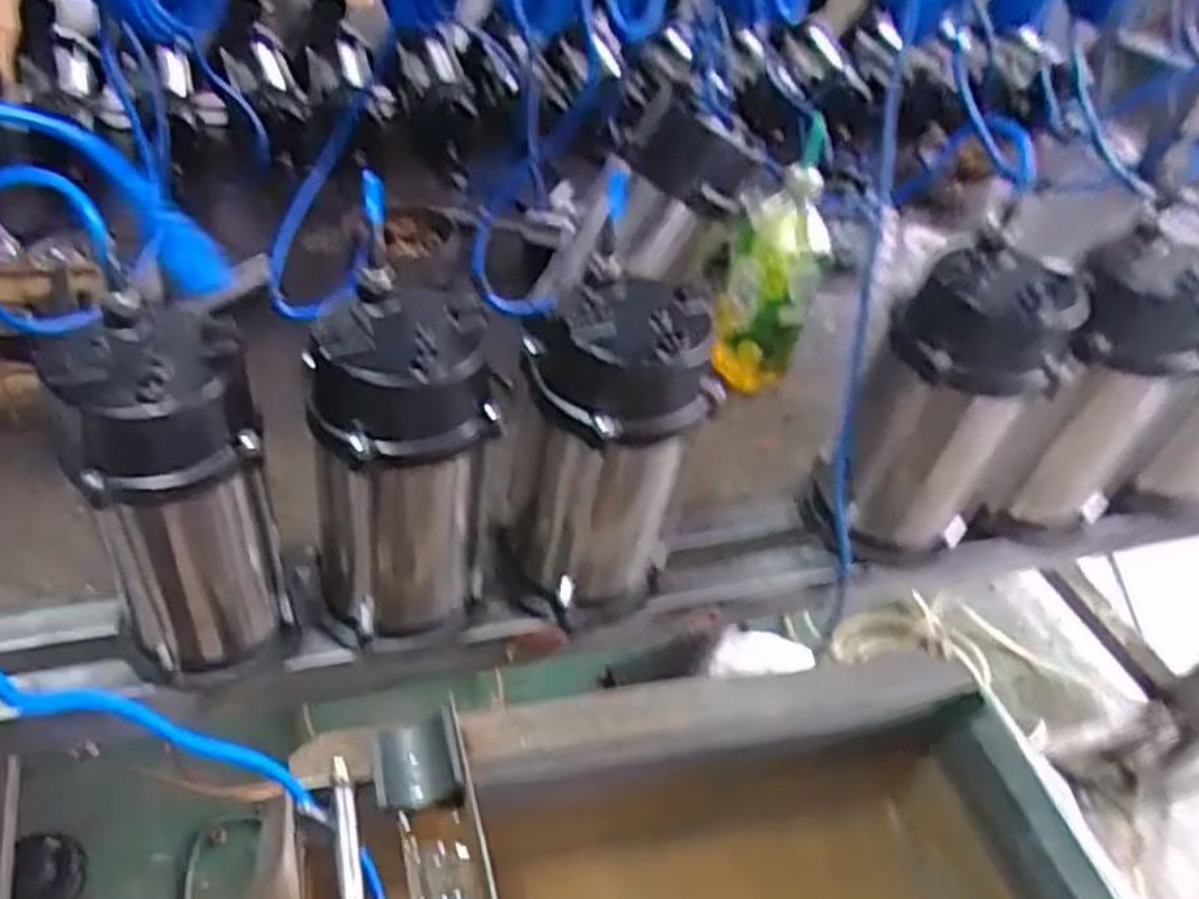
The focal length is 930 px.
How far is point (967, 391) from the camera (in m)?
0.71
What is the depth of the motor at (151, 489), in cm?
63.6
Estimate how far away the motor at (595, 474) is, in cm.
70.4
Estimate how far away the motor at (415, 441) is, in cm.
67.4
